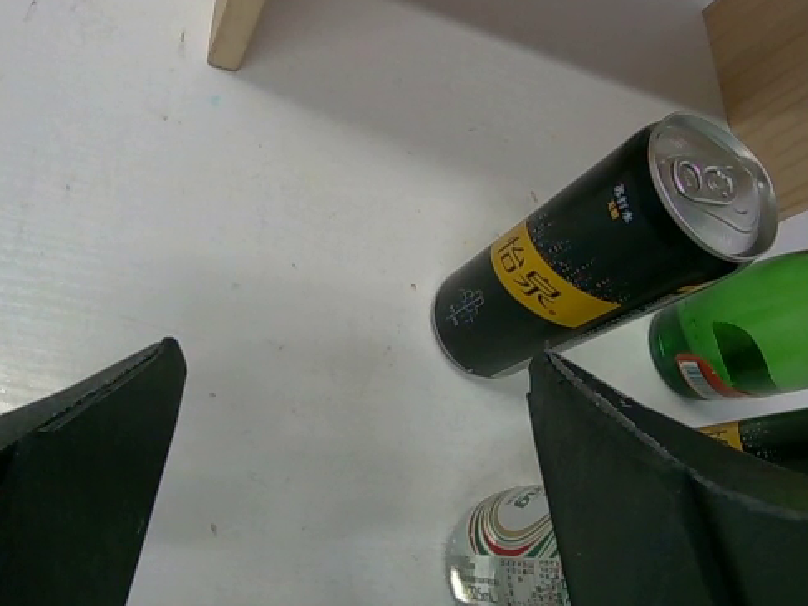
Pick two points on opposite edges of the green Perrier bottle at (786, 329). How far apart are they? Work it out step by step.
True size ≈ 6.6 cm
Edges: (775, 257), (796, 388)
Size in pixels = √((796 - 775)² + (388 - 257)²) = 133 px
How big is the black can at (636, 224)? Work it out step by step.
True size ≈ 14.8 cm
Edges: (435, 326), (758, 164)
Size in pixels = √((758 - 435)² + (326 - 164)²) = 361 px
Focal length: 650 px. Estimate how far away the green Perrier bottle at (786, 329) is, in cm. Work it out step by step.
Depth = focal length · true size / size in pixels = 650 · 6.6 / 133 = 32.3 cm
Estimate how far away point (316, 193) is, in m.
0.314
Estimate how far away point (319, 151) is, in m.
0.322
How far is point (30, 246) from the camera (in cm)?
25.1
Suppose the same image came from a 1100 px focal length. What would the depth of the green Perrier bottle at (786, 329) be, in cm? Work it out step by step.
Depth = focal length · true size / size in pixels = 1100 · 6.6 / 133 = 54.6 cm
